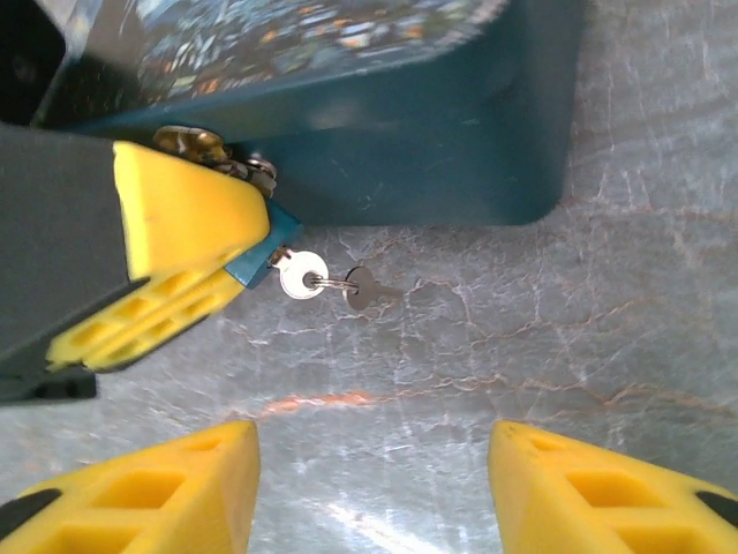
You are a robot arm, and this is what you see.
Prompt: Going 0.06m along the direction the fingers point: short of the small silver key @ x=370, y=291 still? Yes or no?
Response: Yes.

